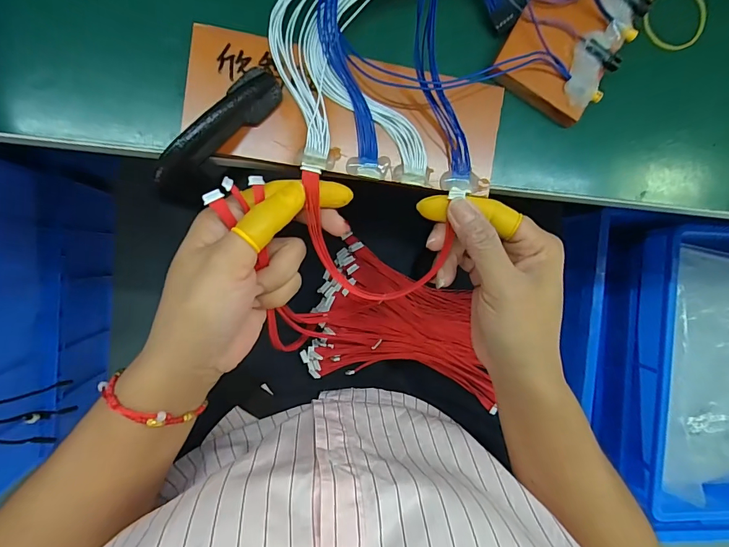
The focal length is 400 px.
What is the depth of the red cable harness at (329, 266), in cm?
28.2
